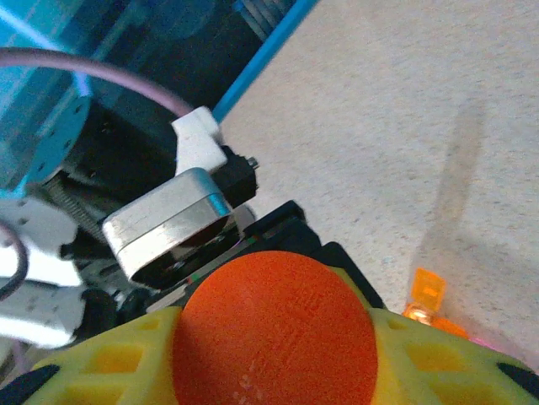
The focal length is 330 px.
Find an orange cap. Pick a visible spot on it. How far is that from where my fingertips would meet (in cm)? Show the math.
Where the fingertips would meet: at (275, 328), depth ≈ 9.3 cm
Orange cap: at (274, 331), depth ≈ 7.6 cm
Ahead = object depth − fingertip depth = 7.6 − 9.3 = -1.7 cm
Right of the fingertips ≈ -0.1 cm
Down from the fingertips ≈ -0.6 cm
Straight-line distance = √(ahead² + right² + down²) = √((-1.7)² + (-0.1)² + (-0.6)²) = 1.8 cm
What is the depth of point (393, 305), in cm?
35.0
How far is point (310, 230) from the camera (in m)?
0.171
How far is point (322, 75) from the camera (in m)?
0.564
